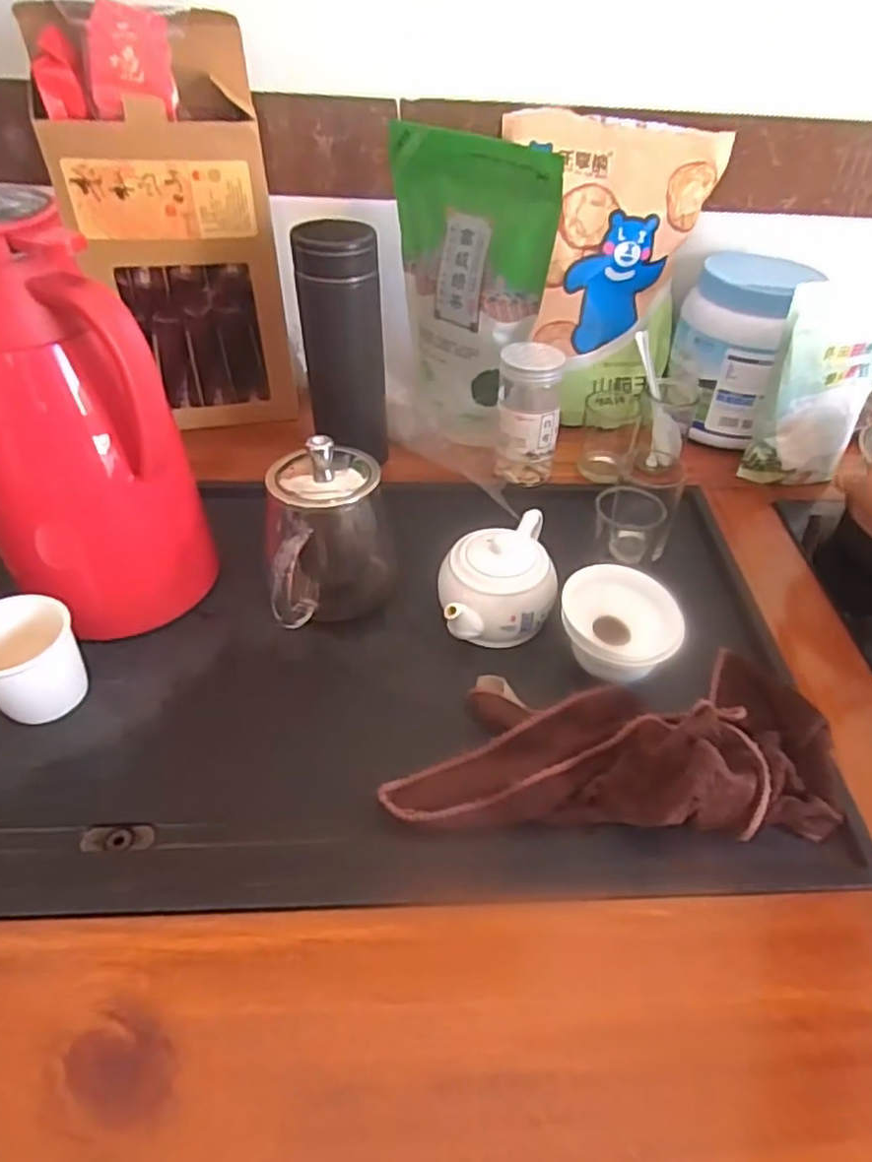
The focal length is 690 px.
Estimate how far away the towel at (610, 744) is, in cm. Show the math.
Opposite edges: (376, 796), (844, 813)
Actual size ~ 29.0 cm
Size in pixels = sqrt((844 - 376)**2 + (813 - 796)**2) = 468 px
Depth = focal length * actual size / size in pixels = 690 * 29.0 / 468 = 42.8 cm
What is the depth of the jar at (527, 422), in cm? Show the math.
Opposite edges: (536, 342), (522, 485)
Actual size ~ 12.8 cm
Size in pixels = sqrt((536 - 522)**2 + (485 - 342)**2) = 144 px
Depth = focal length * actual size / size in pixels = 690 * 12.8 / 144 = 61.3 cm
